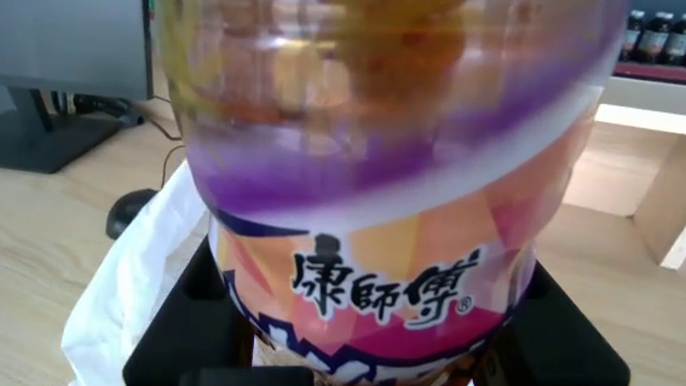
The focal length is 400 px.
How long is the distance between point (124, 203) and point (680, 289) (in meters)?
0.636

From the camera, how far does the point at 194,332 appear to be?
7.5cm

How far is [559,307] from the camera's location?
0.085m

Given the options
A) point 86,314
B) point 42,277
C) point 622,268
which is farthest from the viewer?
point 622,268

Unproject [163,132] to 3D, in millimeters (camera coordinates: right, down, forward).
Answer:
(-317, -106, 691)

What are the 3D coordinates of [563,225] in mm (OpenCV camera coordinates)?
(289, 44, 548)

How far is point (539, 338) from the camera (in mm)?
77

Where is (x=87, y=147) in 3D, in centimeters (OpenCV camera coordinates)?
(-40.6, -7.3, 61.7)

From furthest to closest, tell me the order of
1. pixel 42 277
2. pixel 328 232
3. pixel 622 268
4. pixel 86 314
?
pixel 622 268 > pixel 42 277 > pixel 86 314 > pixel 328 232

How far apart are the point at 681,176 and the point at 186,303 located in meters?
0.600

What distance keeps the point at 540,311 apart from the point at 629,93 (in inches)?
18.87

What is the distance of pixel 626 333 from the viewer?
402 millimetres

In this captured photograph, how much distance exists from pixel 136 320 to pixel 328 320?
30.7 cm

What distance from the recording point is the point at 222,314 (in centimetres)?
7.9

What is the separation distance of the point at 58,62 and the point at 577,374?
27.16 inches

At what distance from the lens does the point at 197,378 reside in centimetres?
6.5

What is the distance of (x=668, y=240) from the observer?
1.604 feet

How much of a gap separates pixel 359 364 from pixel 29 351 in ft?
1.261

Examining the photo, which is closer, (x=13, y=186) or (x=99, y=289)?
(x=99, y=289)

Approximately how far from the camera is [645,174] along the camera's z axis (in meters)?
0.544

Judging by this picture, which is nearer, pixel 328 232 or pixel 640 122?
pixel 328 232

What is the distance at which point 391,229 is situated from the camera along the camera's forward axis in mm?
59
